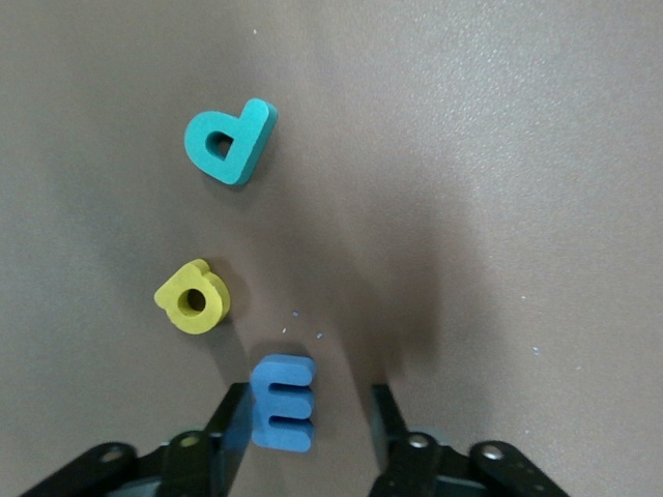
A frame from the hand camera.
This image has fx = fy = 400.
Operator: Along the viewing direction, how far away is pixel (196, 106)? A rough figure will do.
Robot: I'd estimate 15 cm.
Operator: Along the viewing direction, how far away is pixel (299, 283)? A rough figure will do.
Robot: I'd estimate 15 cm.
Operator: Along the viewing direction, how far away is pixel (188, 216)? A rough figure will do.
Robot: I'd estimate 15 cm.
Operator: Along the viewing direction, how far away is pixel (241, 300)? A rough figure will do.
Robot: I'd estimate 16 cm.
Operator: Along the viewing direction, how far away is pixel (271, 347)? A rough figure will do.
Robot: I'd estimate 16 cm.
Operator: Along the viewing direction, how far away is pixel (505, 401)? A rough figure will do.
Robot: I'd estimate 14 cm.
